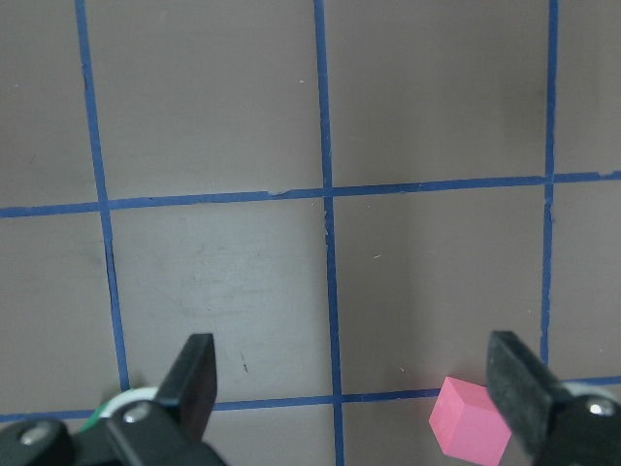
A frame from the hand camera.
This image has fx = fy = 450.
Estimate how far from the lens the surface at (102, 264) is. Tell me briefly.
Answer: That's 48.5 centimetres.
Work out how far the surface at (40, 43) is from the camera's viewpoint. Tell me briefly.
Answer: It's roughly 45.0 centimetres from the lens.
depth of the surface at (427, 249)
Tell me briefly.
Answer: I'd estimate 49.3 centimetres.
